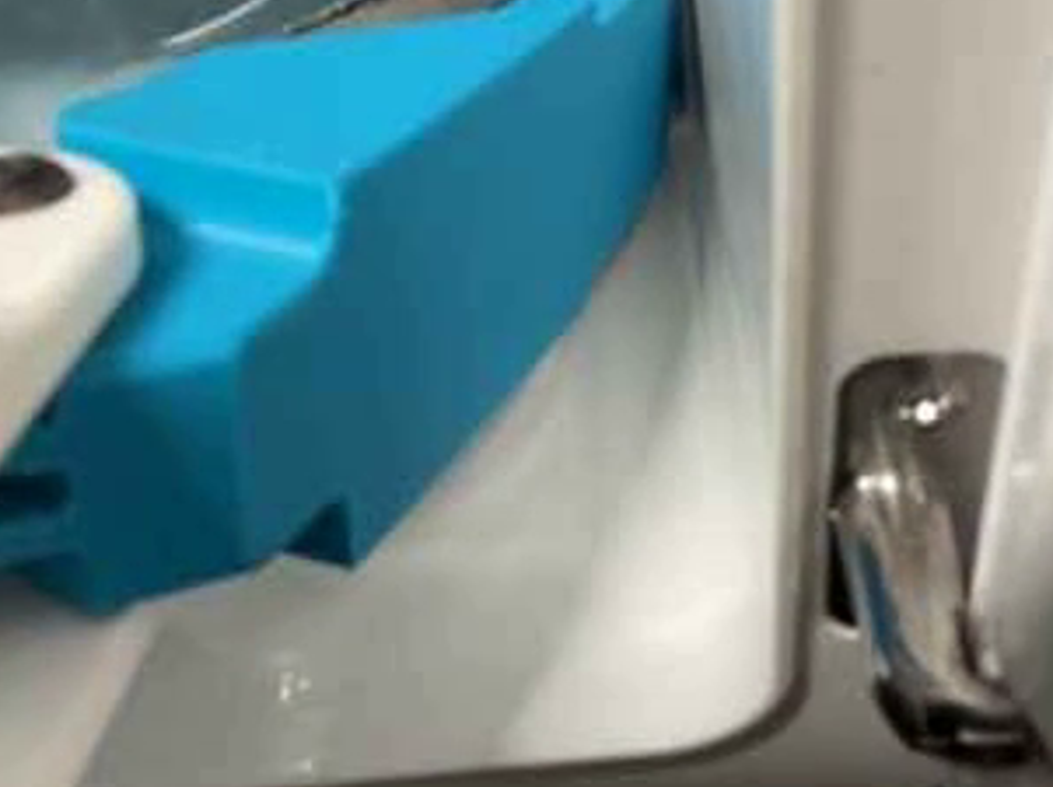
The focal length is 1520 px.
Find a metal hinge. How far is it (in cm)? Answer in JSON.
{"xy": [911, 410], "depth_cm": 11.0}
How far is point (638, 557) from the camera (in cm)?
15.0
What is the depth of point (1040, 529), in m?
0.095
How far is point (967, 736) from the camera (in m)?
0.103
